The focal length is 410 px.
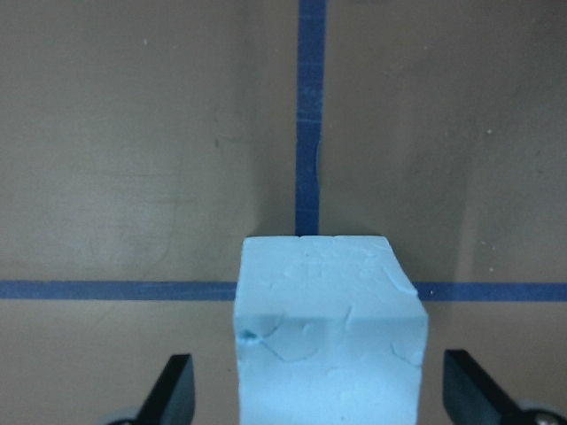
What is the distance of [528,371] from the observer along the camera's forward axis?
20.6cm

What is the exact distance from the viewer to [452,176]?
171 millimetres

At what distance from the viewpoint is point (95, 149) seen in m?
0.166

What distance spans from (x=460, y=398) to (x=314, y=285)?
58mm

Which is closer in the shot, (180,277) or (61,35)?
(61,35)

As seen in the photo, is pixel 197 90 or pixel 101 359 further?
pixel 101 359

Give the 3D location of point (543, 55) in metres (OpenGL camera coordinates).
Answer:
(0.097, 0.059, -0.154)

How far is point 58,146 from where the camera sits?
0.545 ft

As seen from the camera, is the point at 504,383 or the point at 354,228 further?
the point at 504,383

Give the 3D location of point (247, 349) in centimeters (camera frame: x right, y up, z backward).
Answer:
(-1.2, -4.2, -12.8)

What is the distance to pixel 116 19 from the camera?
15.0 centimetres

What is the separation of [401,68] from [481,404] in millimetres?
116

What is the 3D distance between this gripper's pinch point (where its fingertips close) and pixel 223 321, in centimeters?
5.4

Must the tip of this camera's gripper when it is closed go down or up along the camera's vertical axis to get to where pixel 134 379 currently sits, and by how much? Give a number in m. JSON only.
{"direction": "down", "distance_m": 0.027}

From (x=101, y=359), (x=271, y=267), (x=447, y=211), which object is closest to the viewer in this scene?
(x=271, y=267)

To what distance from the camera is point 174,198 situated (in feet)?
0.571

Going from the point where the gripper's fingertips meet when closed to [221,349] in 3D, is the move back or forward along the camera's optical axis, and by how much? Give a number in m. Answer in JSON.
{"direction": "forward", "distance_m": 0.041}

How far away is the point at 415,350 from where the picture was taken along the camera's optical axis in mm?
127

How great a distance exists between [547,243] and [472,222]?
0.119ft

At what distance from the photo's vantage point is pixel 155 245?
0.182m

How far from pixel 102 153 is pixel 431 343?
173 millimetres

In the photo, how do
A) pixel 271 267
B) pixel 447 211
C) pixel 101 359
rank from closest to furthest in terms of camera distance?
pixel 271 267 < pixel 447 211 < pixel 101 359

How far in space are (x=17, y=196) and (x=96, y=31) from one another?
7.7 centimetres

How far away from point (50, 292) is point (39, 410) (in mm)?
75

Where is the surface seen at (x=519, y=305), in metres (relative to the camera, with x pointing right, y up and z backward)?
(0.110, -0.044, -0.193)

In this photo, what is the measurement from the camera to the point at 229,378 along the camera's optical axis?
0.207m

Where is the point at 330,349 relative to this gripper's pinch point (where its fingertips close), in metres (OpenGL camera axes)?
(0.002, 0.015, 0.032)
